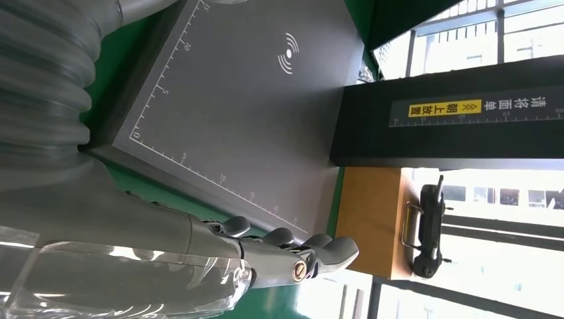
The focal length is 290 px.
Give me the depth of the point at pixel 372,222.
0.538 metres
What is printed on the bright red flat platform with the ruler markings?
The platform is dark grey, not red; it bears a white symbol of a dot with curved lines.
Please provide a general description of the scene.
A grey robotic hand with a clear section extends beside a dark grey flat platform that has white markings along its edges. Next to the platform are a black panel with Chinese text and a brown, box-like object with a black item against it. Bright windows are visible in the background, and the image appears to be turned on its side.
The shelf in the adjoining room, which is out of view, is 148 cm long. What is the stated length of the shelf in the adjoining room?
148 cm.
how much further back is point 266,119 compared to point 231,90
0.046 metres
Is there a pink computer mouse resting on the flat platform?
No, there is no pink computer mouse on the platform.
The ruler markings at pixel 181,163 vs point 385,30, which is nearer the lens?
the ruler markings at pixel 181,163
